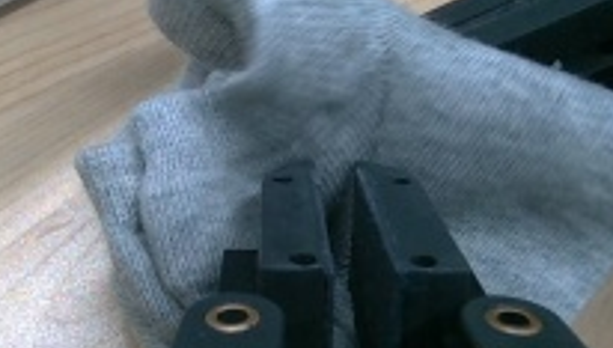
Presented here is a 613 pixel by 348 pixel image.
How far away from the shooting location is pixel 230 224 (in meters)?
0.091

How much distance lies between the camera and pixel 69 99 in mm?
135

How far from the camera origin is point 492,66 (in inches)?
3.60

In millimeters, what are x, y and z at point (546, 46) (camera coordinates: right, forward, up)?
(38, 104, 20)

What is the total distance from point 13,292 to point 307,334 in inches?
2.51

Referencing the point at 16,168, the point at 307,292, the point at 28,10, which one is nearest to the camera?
the point at 307,292

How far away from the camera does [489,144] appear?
3.62 inches

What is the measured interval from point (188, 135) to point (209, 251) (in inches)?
0.68

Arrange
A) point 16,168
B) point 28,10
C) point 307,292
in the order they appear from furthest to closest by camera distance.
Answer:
1. point 28,10
2. point 16,168
3. point 307,292

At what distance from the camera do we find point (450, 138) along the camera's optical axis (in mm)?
93

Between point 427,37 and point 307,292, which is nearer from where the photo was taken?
point 307,292

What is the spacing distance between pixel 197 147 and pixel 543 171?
49 mm

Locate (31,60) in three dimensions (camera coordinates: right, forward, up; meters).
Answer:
(-0.061, 0.139, 0.025)

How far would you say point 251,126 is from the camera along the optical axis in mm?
94

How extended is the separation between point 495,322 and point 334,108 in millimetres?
41

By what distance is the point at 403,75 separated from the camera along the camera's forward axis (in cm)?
9.2

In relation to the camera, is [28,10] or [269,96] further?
[28,10]

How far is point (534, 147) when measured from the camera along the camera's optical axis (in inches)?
3.57

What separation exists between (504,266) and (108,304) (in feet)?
0.215

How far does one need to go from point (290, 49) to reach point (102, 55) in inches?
2.78

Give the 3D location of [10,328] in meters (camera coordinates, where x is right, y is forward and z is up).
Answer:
(-0.050, 0.105, -0.026)

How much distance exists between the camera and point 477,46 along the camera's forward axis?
94 mm

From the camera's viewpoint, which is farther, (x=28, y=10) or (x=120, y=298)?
(x=28, y=10)
